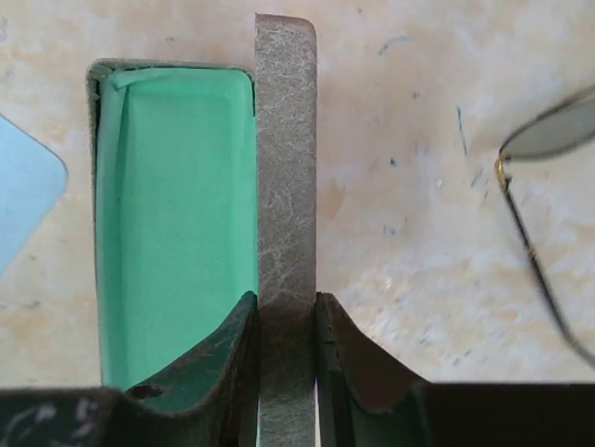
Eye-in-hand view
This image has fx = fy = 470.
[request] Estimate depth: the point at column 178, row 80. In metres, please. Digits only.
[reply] 0.189
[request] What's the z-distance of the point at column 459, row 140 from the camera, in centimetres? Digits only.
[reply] 23.5
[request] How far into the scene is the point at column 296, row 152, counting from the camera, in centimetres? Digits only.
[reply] 12.4
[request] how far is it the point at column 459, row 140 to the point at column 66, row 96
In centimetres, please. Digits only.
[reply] 19.3
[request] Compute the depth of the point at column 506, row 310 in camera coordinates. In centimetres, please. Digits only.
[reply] 24.0
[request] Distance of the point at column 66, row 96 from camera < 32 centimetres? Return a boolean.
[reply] True
